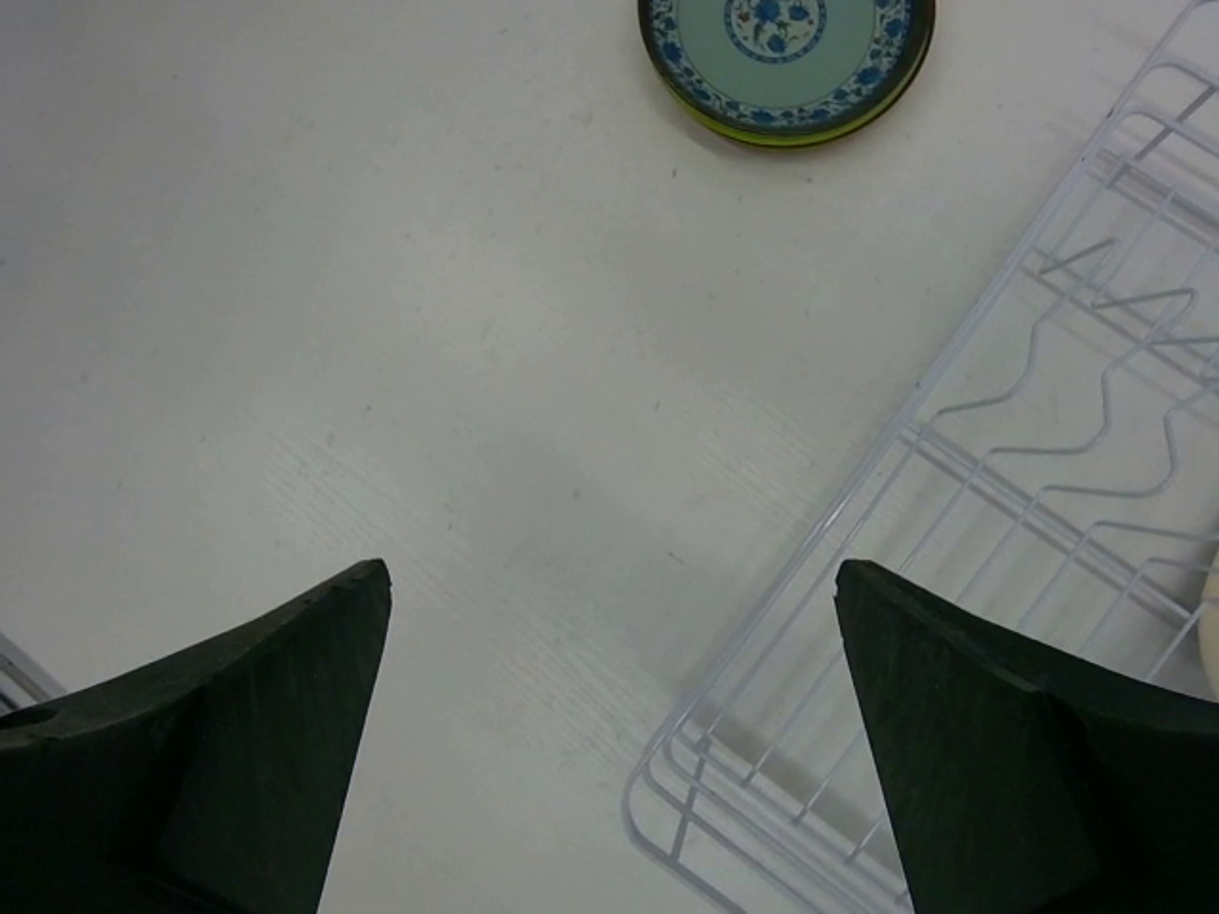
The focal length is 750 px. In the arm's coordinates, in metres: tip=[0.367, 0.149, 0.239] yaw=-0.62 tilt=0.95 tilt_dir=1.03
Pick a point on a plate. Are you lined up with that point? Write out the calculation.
Plate: at (772, 71)
Where the gripper would land if it went straight down: (660, 555)
Error right in the image ≈ 0.063 m
Error up in the image ≈ 0.255 m
Image right, in the arm's axes = (cos(yaw), sin(yaw)) = (cos(-0.62), sin(-0.62)) = (0.814, -0.581)
Image up, in the arm's axes = (-sin(yaw), cos(yaw)) = (0.581, 0.814)
Move = error right × image right + error up × image up = 0.063 × (0.814, -0.581) + 0.255 × (0.581, 0.814) = (0.199, 0.171) m
Target = tip + move = (0.367, 0.149) + (0.199, 0.171) = (0.566, 0.320) m
Distance to move = √(0.199² + 0.171²) = 0.262 m
Lined up (within 0.02 m)? 0.262 ≥ 0.02, so no
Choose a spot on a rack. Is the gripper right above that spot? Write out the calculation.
Rack: at (1039, 486)
Where the gripper would land if it went straight down: (660, 555)
Error right in the image ≈ 0.193 m
Error up in the image ≈ 0.034 m
Image right, in the arm's axes = (cos(yaw), sin(yaw)) = (cos(-0.62), sin(-0.62)) = (0.814, -0.581)
Image up, in the arm's axes = (-sin(yaw), cos(yaw)) = (0.581, 0.814)
Move = error right × image right + error up × image up = 0.193 × (0.814, -0.581) + 0.034 × (0.581, 0.814) = (0.177, -0.084) m
Target = tip + move = (0.367, 0.149) + (0.177, -0.084) = (0.544, 0.065) m
Distance to move = √(0.177² + (-0.084)²) = 0.196 m
Lined up (within 0.02 m)? 0.196 ≥ 0.02, so no
